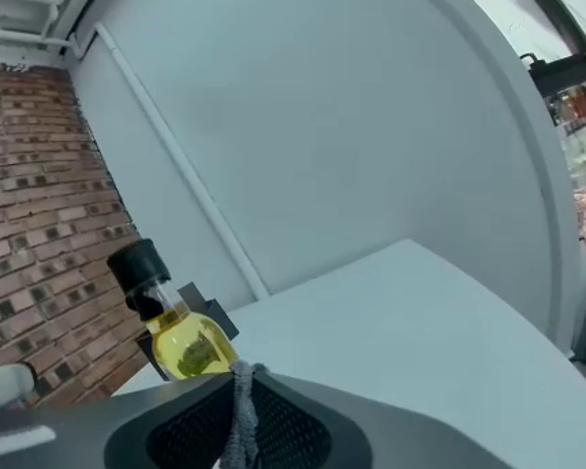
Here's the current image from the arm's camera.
Q1. How far is it from the point at (135, 153) over to the bottle at (172, 327)?
A1. 832 millimetres.

Q2. How far is it from the point at (257, 315) over to the point at (103, 200)?
A2. 770 millimetres.

Q3. How far is it from the point at (253, 84) over to the point at (420, 402)?
A3. 679 millimetres.

Q4. How far is it from the point at (105, 163) over to the point at (261, 168)?
A4. 761 millimetres.

Q5. What is the depth value of the bottle at (172, 327)?
A5. 97 millimetres.

Q6. From where this photo was taken, how far away is the point at (103, 200)?
A6. 618 millimetres.

